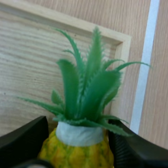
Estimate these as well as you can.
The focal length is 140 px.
The distance between the lens and the pineapple located at (x=80, y=152) is 3.2 in.
The distance between the lens and the surface at (x=150, y=84) is 6.1 in.
The distance between the lens and the surface at (x=136, y=55) is 6.0 in.
The distance between the lens and the surface at (x=22, y=25) is 4.9 in.
The distance between the lens and the surface at (x=92, y=141) is 3.3 in.
The distance between the lens and the surface at (x=87, y=18) is 5.7 in.
In camera coordinates, the surface at (x=84, y=112) has a depth of 3.3 in.
In this image, the depth of the surface at (x=157, y=73) is roughly 6.2 in.
